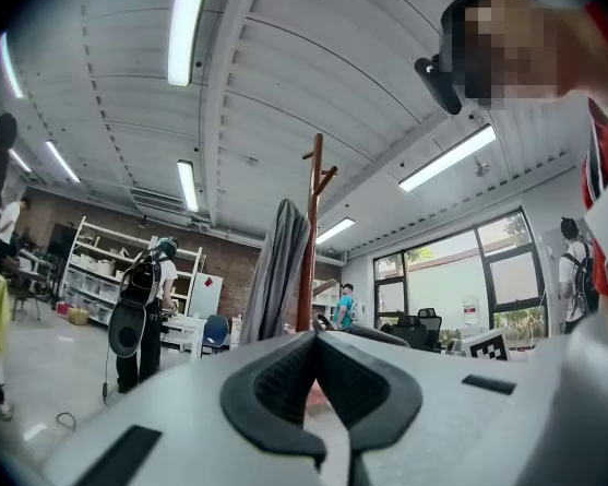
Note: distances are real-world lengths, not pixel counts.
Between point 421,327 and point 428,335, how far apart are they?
47.2 cm

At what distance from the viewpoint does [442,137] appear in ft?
4.54

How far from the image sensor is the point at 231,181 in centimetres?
258.6

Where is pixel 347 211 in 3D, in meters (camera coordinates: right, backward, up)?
(0.846, -3.128, 0.628)

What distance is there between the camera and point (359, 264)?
4.71 metres

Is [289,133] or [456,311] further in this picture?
[456,311]

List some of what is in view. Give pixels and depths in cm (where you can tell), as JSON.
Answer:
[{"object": "backpack", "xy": [143, 305]}, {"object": "garment", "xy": [281, 270], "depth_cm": 34.2}, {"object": "coat rack", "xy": [313, 233], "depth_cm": 43.1}]

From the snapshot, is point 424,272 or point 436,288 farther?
point 424,272

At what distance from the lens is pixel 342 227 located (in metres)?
2.92

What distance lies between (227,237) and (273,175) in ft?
7.09

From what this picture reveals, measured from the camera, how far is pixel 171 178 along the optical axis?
246.7 centimetres

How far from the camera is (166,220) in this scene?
3330mm

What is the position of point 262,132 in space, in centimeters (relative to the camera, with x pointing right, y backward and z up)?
(-50.0, -174.8, 130.0)

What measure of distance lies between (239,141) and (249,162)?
0.35 metres

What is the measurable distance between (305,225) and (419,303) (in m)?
3.95

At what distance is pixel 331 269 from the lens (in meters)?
5.03

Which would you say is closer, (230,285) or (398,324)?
(398,324)

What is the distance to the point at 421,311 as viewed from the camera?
8.404 feet
